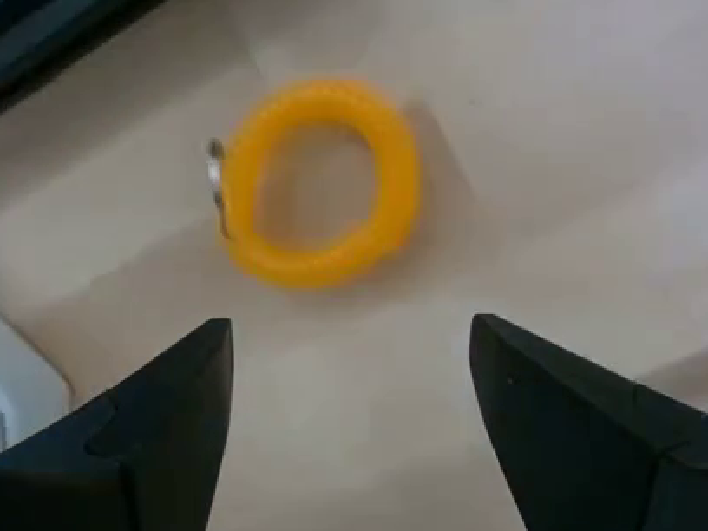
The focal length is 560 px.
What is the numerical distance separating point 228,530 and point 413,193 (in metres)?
0.121

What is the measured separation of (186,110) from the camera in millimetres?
144

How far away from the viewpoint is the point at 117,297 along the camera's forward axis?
0.160 metres

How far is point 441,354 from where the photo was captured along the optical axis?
0.154 meters

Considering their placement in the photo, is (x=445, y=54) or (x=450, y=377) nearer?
(x=445, y=54)

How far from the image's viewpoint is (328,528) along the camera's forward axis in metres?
0.172

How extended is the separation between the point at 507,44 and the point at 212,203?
0.274ft

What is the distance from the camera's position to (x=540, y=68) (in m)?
0.133

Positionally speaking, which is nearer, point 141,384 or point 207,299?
point 141,384

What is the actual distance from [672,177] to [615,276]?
0.026m

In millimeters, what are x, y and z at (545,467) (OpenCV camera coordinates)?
(27, 29, 84)

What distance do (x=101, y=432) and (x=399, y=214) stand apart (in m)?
0.092

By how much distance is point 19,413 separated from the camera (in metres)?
0.144

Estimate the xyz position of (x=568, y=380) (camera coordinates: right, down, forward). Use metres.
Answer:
(0.029, 0.016, 0.080)

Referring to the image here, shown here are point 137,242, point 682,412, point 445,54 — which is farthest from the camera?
point 137,242

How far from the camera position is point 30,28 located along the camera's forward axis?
12.9 centimetres

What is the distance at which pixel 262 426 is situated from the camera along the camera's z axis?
0.165 metres

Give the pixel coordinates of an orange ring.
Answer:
(316, 184)
